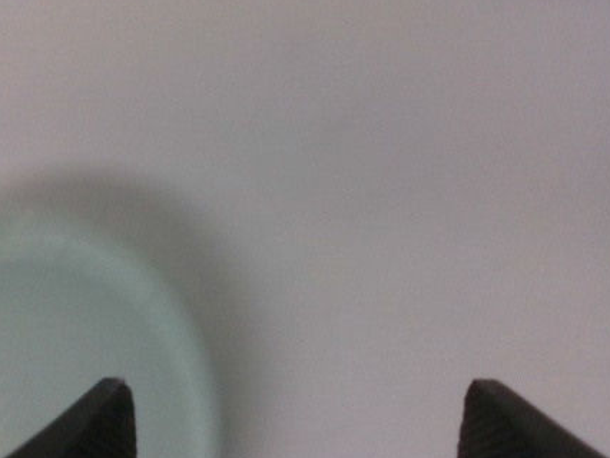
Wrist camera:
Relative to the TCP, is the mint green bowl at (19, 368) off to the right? no
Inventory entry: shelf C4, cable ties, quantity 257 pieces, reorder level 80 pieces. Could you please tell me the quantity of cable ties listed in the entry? 257 pieces
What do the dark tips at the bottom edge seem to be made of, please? Possibly black rubber or plastic
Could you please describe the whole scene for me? A blurry, close view shows a plain, pale greyish surface with a round, pale green object partly in view at the lower left. Two dark gripper tips poke in from the bottom edge. The rest of the surface looks empty.
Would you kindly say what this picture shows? It shows a blurry view past two dark gripper tips of a pale surface with part of a round, light green item on it.
